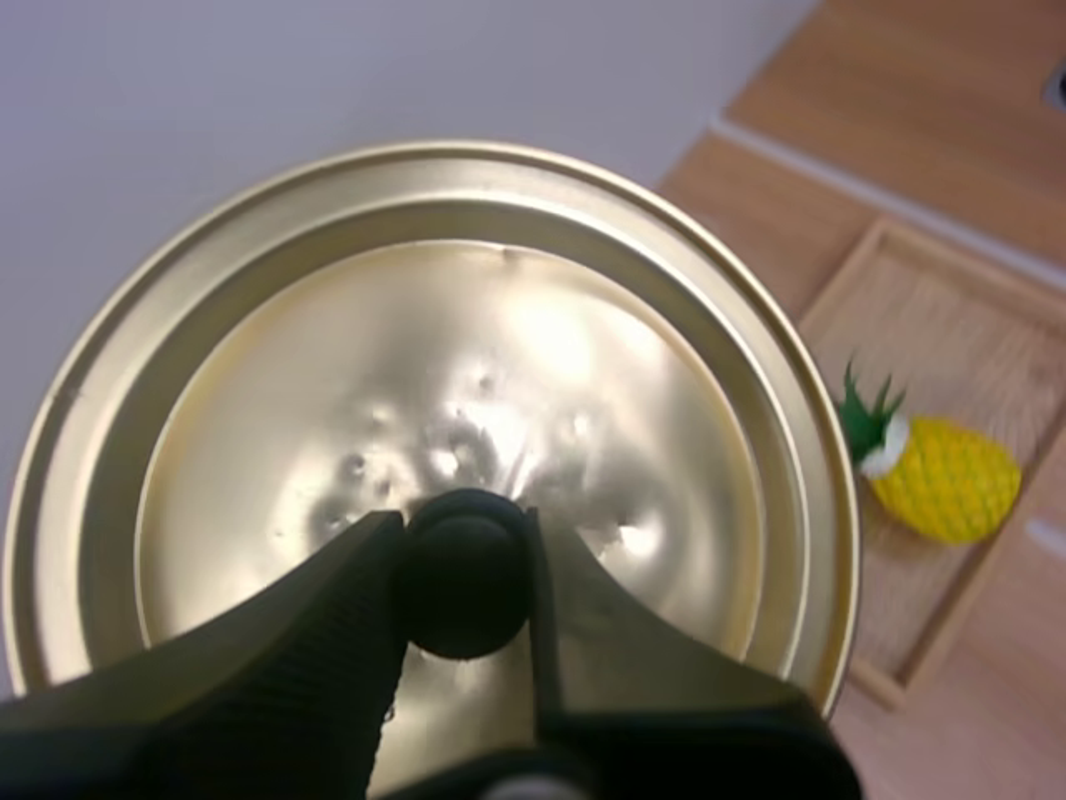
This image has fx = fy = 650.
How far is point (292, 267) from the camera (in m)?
0.149
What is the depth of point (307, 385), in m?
0.151
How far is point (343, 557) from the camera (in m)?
0.101
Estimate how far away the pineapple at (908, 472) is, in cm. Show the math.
Real size ≈ 5.4 cm
Endpoints: (887, 509), (940, 418)
Apparent size = √((940 − 887)² + (509 − 418)²) = 105 px
Depth = focal length × real size / apparent size = 650 × 5.4 / 105 = 33.4 cm
